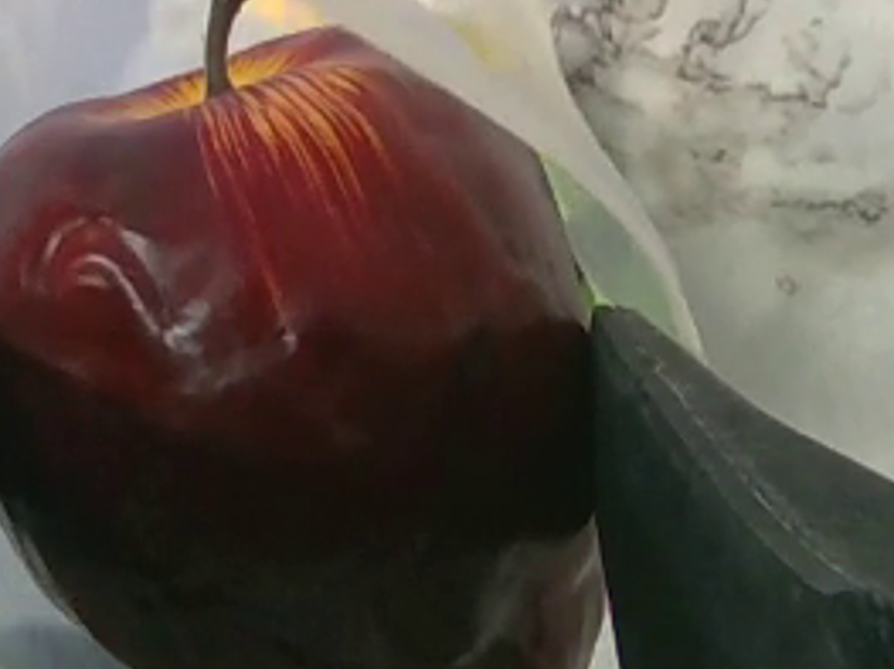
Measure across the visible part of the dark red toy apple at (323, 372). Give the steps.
Physical size ≈ 6.7 cm
Edge pixels: (127, 660), (494, 125)
Apparent size = √((494 - 127)² + (660 - 125)²) = 649 px
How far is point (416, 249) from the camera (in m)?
0.127
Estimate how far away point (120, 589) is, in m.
0.131
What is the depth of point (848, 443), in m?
0.278
